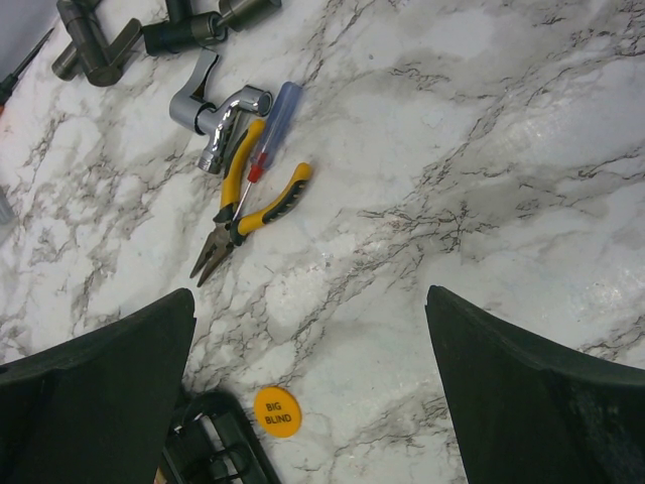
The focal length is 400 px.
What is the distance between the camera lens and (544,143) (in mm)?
246

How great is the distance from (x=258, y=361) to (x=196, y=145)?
0.20 metres

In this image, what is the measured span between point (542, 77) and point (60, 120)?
46.4 centimetres

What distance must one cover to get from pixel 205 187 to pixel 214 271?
0.08 metres

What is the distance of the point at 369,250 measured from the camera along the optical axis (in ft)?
1.00

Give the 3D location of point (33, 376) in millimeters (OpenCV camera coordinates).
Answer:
(-52, 24, 70)

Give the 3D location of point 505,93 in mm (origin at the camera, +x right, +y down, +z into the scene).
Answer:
(115, -97, 251)

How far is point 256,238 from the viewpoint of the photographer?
13.58 inches

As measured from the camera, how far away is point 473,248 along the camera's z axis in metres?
0.27

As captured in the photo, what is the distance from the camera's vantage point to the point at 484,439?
0.10 metres

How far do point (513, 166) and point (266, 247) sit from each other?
20.1 cm

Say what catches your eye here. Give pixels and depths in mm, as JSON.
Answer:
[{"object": "case handle", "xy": [217, 448], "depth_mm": 372}, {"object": "orange disc", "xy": [277, 409], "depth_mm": 360}]

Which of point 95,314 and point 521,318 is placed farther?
point 95,314

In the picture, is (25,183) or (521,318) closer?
(521,318)

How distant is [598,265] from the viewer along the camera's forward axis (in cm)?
24.4

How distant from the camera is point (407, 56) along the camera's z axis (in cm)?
27.2

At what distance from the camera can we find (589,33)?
229mm

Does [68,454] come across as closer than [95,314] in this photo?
Yes
